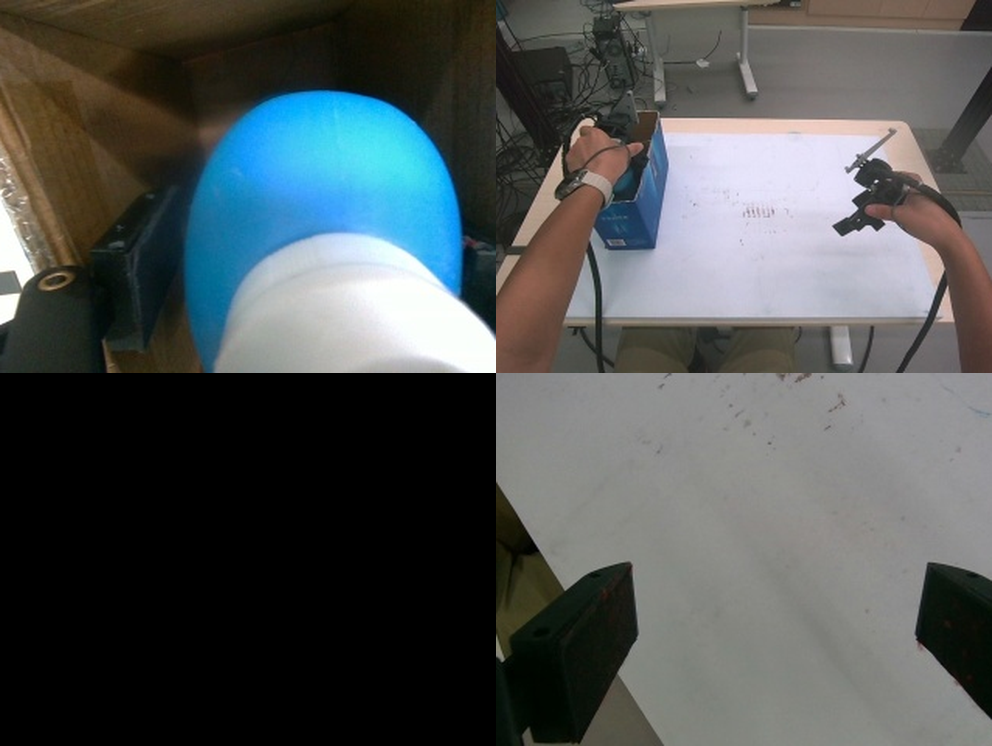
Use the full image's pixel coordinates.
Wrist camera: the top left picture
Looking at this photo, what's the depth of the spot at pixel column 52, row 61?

8.1 centimetres.

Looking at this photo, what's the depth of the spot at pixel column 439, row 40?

8.7 centimetres.

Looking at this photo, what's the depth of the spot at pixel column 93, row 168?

9.1 centimetres.

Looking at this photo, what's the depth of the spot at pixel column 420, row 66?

9.9 centimetres.

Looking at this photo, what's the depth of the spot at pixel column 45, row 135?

7.4 centimetres.

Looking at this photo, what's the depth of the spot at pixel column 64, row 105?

8.3 centimetres.

